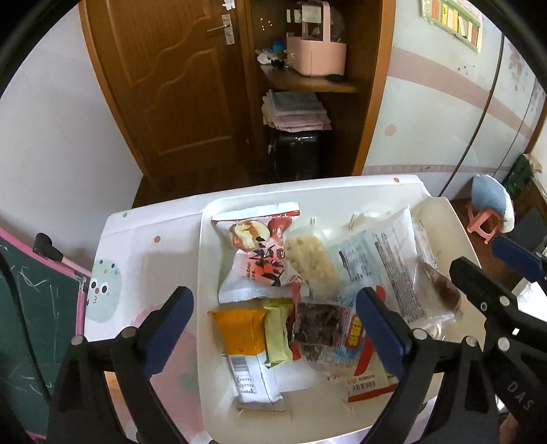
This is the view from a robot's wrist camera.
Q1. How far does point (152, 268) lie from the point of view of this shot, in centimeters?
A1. 27.7

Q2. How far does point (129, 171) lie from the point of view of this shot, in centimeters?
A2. 112.5

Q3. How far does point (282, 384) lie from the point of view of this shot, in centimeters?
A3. 18.5

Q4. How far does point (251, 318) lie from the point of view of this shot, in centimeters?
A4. 16.9

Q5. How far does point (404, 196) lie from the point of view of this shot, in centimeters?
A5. 24.5

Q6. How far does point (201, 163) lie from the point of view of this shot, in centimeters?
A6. 138.0

